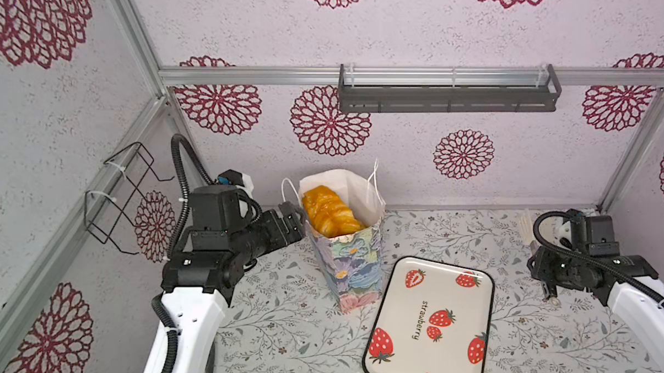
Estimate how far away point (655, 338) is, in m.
0.514
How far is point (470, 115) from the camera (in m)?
1.059
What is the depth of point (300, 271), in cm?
109.7
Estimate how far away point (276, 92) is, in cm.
99.6
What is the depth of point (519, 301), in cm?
104.1
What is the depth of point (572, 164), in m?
1.175
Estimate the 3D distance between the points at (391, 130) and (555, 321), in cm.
64.0
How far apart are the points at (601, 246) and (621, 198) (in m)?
0.672
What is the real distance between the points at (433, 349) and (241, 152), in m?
0.738
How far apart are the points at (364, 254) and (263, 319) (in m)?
0.325
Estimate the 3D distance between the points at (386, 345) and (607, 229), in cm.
53.6
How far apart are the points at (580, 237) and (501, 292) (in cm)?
40.1
